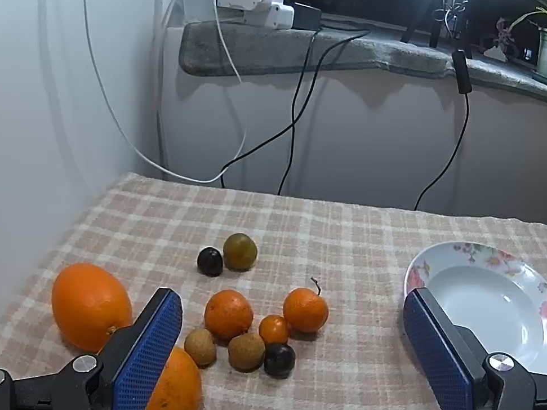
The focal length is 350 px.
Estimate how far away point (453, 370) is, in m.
0.073
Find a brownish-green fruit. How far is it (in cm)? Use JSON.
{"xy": [238, 249], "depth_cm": 32.7}
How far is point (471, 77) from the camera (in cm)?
48.7
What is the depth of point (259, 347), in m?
0.240
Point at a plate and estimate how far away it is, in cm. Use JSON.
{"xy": [489, 292], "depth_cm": 31.5}
